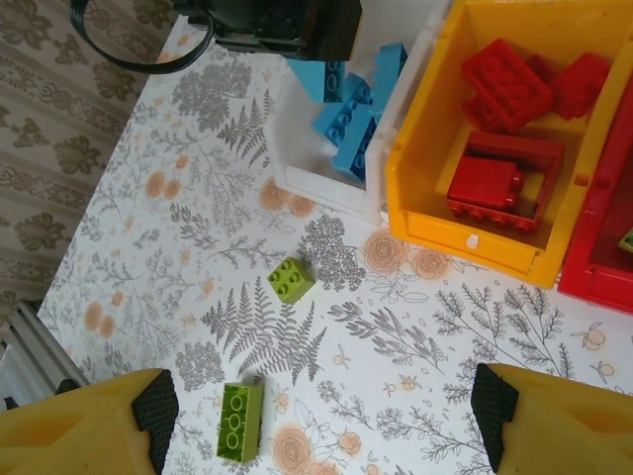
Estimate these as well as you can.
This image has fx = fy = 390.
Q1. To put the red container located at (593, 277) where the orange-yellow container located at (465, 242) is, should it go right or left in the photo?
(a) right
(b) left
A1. (b) left

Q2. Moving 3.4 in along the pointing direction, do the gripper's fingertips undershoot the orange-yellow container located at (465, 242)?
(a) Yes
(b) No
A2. (a) Yes

